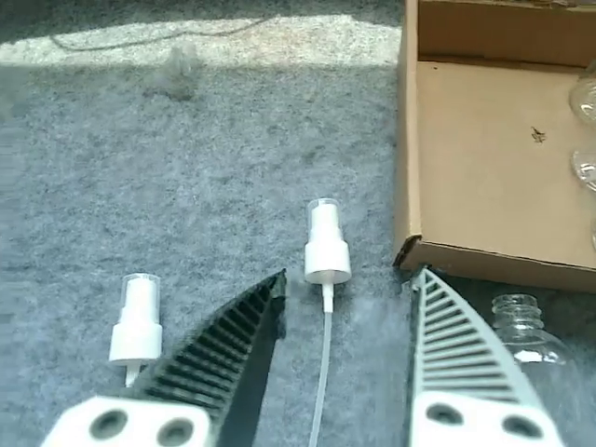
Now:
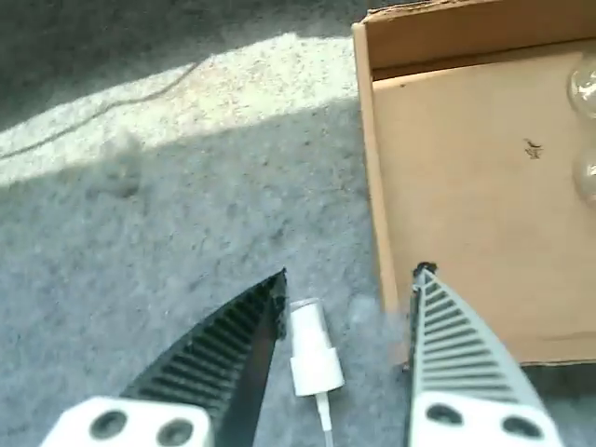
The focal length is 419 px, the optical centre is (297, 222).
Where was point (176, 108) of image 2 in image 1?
[239, 46]
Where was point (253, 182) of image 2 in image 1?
[296, 113]
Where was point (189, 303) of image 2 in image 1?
[217, 193]
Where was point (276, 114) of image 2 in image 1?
[325, 67]
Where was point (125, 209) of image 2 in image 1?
[176, 110]
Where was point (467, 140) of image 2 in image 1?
[481, 116]
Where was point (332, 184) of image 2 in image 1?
[365, 128]
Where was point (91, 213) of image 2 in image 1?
[144, 108]
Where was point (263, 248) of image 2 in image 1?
[294, 163]
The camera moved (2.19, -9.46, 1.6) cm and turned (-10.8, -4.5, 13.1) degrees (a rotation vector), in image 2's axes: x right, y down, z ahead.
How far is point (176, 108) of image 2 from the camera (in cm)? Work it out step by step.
In image 1: (239, 46)
Lens distortion: small
Without the rotation = (239, 46) rotated by (10.8, 4.5, -13.1) degrees = (217, -36)
Shift in y = -36 - 108 = -144 px
Pixels from centre = -36 - 222 = -258 px
Depth = (focal length * move down - pixels from centre * move ahead) / shift = (419 * (-9.46) - (-258) * 1.6) / (-144) = (-3963.74 - (-412.8)) / (-144) = -3550.94 / (-144) = 24.7 cm
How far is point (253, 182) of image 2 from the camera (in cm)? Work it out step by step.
In image 1: (296, 113)
Lens distortion: small
Without the rotation = (296, 113) rotated by (10.8, 4.5, -13.1) degrees = (294, 23)
Shift in y = 23 - 182 = -159 px
Pixels from centre = 23 - 222 = -199 px
Depth = (focal length * move down - pixels from centre * move ahead) / shift = (419 * (-9.46) - (-199) * 1.6) / (-159) = (-3963.74 - (-318.4)) / (-159) = -3645.34 / (-159) = 22.9 cm
